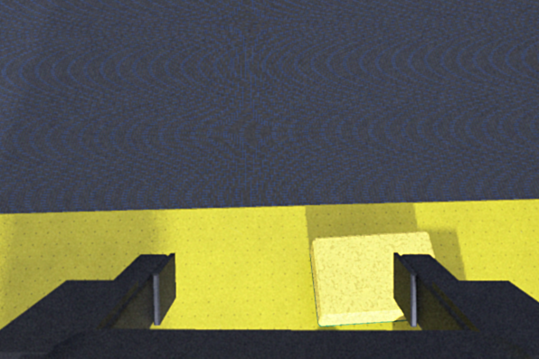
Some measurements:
Query: to point at the sponge located at (x=360, y=276) how must the gripper move in left right and up down
Answer in millimeters.
Result: Right by 59 millimeters, down by 62 millimeters
Query: Is the fingertip distance to the spot at (x=452, y=254) shorter than 100 millimeters? Return a boolean.
Result: False
Query: If I wanted my jaws lined up with the spot at (x=231, y=234), how far would I slide sideways? Answer in millimeters.
Result: Left by 45 millimeters
Query: How far forward, along the gripper's axis, is the sponge located at (x=360, y=276) from the tips of the jaws? Answer in millimeters.
Result: ~166 millimeters
Query: The gripper tips — how far from the spot at (x=241, y=233)? Answer in millimeters.
Result: ~231 millimeters
Query: How far forward until the jaws are level with the spot at (x=231, y=234)? Answer in millimeters.
Result: ~223 millimeters
